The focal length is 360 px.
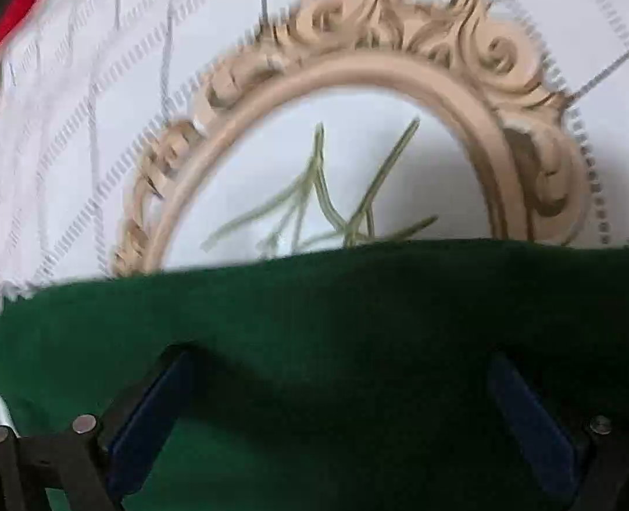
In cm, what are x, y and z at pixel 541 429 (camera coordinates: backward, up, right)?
(-6.7, -4.4, 5.4)

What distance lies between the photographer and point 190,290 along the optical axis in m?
0.122

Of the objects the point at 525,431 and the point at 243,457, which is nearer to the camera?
the point at 525,431

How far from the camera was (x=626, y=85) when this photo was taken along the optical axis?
0.081 metres

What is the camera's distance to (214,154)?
5.21 inches

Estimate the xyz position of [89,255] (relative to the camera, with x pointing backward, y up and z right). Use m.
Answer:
(-0.153, -0.001, -0.113)

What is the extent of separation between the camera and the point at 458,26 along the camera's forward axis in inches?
4.06

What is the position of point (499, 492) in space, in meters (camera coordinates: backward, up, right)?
(-0.085, -0.077, 0.057)

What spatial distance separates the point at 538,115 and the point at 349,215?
7.3 cm

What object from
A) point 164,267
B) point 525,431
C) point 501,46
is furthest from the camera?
point 164,267

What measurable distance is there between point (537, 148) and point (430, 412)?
0.089 meters

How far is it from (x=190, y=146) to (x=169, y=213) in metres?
0.029

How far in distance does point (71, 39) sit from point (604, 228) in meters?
0.339

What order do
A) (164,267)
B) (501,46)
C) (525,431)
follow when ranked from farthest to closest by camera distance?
(164,267) → (501,46) → (525,431)

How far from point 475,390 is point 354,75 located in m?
0.113

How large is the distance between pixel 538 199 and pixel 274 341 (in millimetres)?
95

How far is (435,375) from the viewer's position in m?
0.097

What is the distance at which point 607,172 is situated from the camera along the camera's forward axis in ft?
0.280

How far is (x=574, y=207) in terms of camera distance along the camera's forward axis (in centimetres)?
9.0

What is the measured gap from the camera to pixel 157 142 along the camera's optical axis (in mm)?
143

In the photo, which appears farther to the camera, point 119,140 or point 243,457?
point 119,140

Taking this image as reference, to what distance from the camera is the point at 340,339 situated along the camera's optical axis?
0.346ft
